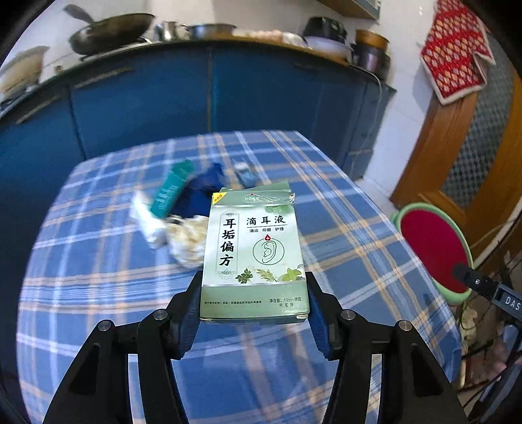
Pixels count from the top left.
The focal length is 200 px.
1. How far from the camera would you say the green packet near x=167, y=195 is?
Depth: 18.3 centimeters.
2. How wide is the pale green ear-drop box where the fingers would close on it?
Around 5.5 centimeters across.
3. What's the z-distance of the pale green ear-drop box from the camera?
10.3 centimeters, roughly.
